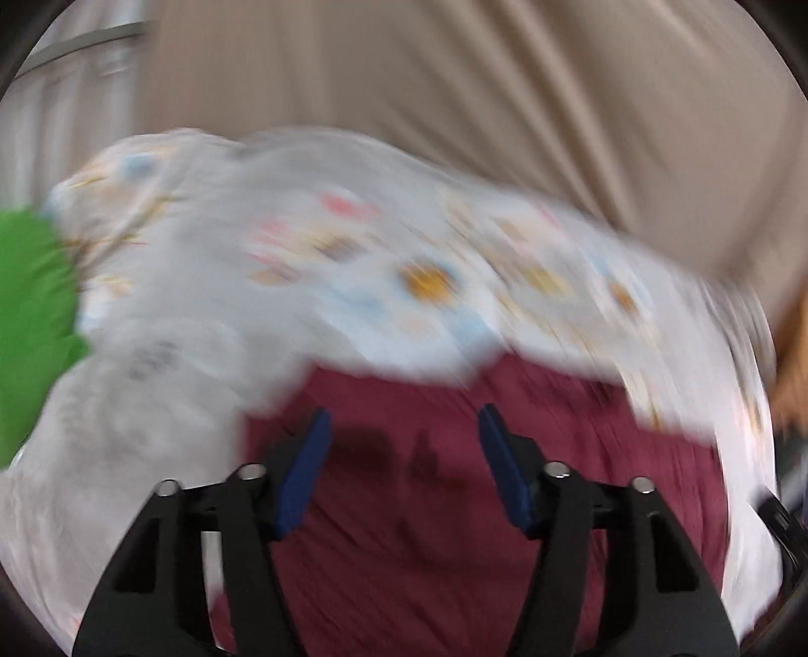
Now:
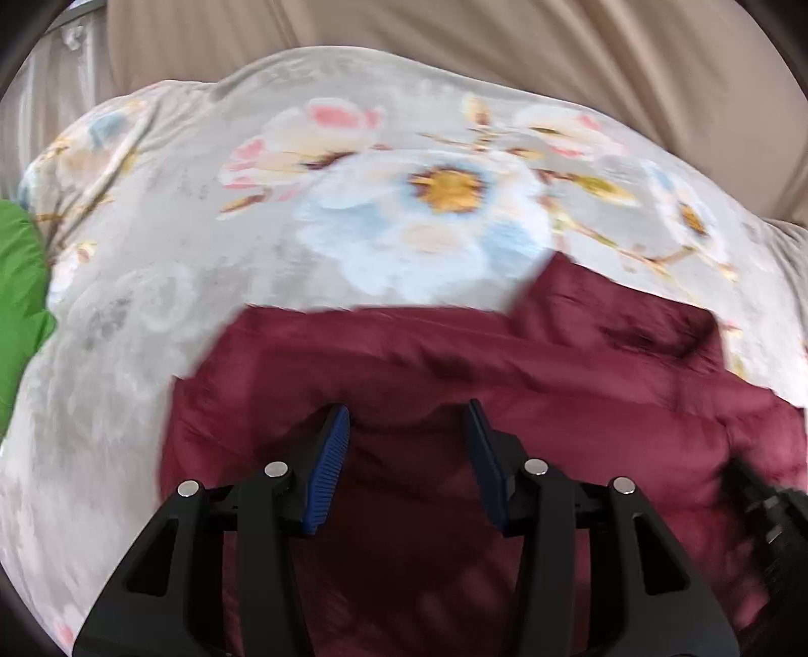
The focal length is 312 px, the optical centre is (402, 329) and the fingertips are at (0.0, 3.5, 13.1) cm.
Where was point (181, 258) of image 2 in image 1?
[220, 316]
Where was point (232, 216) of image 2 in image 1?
[261, 285]
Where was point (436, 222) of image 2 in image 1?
[417, 310]
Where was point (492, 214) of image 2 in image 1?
[458, 305]
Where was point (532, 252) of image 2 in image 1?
[485, 336]
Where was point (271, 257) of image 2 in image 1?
[297, 326]
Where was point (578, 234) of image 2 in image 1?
[523, 322]
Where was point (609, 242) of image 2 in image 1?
[546, 327]
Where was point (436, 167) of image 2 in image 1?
[419, 263]
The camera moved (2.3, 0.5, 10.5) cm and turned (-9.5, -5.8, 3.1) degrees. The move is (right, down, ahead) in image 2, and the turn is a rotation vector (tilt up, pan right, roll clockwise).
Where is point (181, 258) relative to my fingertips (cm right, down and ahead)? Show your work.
Same point in image 1: (220, 316)
Lens distortion: too large to triangulate
Depth by eye ≈ 22.4 cm
Right of the camera ≈ -20.0 cm
Down from the camera ≈ -6.4 cm
Offset = (right, down, depth) − fingertips = (-20.0, -6.4, 22.4) − (0.0, 3.5, 13.1) = (-20.0, -9.9, 9.3) cm
Between the fingers? no
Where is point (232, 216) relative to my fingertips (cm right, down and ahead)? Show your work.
Same point in image 1: (261, 285)
Lens distortion: too large to triangulate
Depth by eye ≈ 25.0 cm
Right of the camera ≈ -16.2 cm
Down from the camera ≈ -10.7 cm
Offset = (right, down, depth) − fingertips = (-16.2, -10.7, 25.0) − (0.0, 3.5, 13.1) = (-16.2, -14.2, 11.9) cm
Between the fingers? no
